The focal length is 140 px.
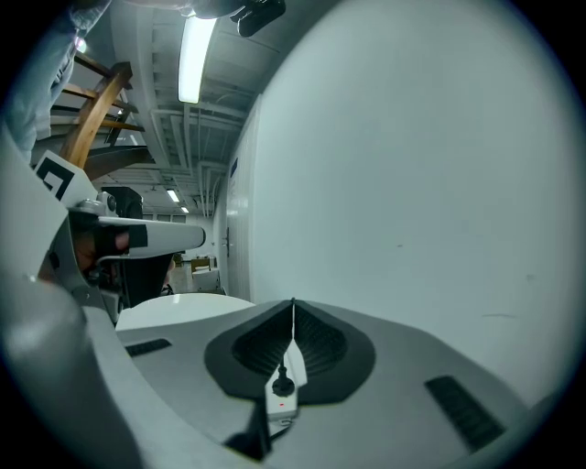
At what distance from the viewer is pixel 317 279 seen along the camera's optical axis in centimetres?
32.6

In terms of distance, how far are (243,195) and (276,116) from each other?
1.761 ft

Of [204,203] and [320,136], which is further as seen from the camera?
[204,203]

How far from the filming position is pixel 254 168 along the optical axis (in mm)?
723

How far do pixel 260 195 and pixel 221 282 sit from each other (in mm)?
2662

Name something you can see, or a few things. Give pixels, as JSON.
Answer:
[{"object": "tube", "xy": [194, 50]}]

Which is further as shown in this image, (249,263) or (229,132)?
(229,132)

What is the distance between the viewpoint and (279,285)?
18.72 inches

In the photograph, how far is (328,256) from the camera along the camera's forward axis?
298 millimetres

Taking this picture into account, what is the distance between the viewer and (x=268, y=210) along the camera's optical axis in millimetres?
554

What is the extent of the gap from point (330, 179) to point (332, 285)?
234mm

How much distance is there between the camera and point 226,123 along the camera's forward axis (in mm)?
1132

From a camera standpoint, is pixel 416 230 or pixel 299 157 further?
pixel 299 157

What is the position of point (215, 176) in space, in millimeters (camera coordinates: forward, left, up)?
(2140, 1380, 999)

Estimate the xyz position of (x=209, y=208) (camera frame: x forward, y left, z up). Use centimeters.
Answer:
(336.3, 229.3, 67.0)

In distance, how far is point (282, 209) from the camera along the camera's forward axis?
0.463m

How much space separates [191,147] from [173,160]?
660 mm

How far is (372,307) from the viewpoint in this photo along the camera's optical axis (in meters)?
0.208
